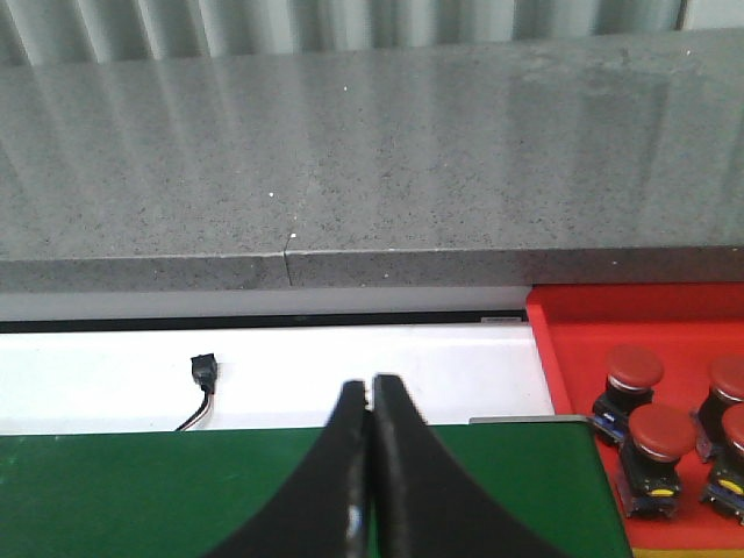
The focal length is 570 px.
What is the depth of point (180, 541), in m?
0.328
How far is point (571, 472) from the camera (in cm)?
34.3
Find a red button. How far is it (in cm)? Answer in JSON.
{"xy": [663, 429], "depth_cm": 35.2}
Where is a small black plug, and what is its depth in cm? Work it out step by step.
Pixel: (202, 365)
Opposite edges: (203, 355), (206, 392)
Apparent size = sqrt((206 - 203)**2 + (392 - 355)**2) = 37 px
True size ~ 3.5 cm
Distance = focal length * true size / apparent size = 570 * 3.5 / 37 = 53.9 cm
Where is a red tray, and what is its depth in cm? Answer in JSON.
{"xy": [691, 324], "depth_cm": 52.5}
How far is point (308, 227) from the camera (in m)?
0.539
